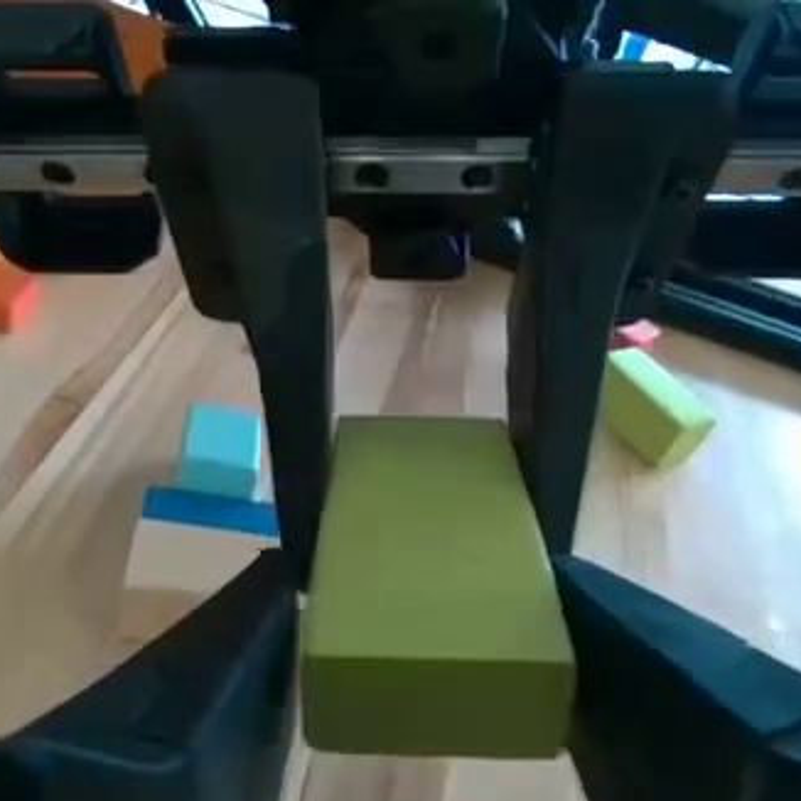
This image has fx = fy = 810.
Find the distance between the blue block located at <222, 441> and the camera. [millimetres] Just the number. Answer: 300
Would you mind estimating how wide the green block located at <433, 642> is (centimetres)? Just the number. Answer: 2.8
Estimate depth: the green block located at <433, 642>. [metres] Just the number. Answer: 0.086
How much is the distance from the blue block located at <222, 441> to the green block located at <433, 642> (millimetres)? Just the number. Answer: 223
